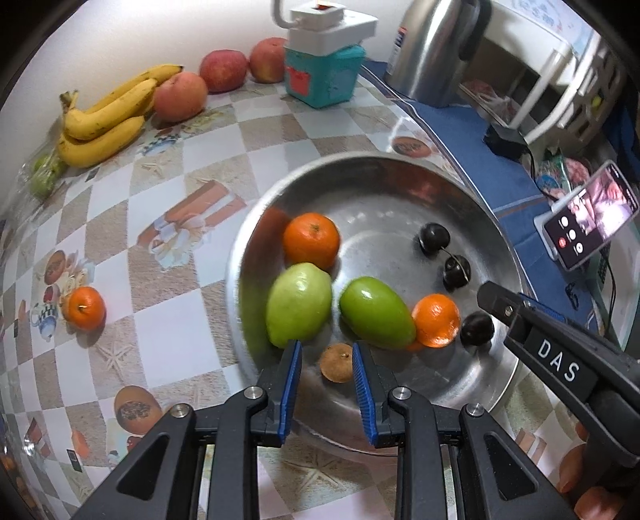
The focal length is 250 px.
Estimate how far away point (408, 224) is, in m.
0.21
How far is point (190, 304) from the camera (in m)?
0.16
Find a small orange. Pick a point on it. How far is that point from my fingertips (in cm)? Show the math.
Where the fingertips would meet: at (323, 345), depth ≈ 13.1 cm
Small orange: at (312, 237), depth ≈ 15.5 cm
Ahead = object depth − fingertip depth = 15.5 − 13.1 = 2.4 cm
Right of the fingertips ≈ -0.7 cm
Down from the fingertips ≈ -6.3 cm
Straight-line distance = √(ahead² + right² + down²) = √(2.4² + (-0.7)² + (-6.3)²) = 6.8 cm
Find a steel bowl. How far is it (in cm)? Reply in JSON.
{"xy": [379, 199], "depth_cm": 20.6}
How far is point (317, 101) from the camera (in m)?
0.24
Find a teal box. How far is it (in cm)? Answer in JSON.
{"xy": [321, 82], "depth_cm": 21.4}
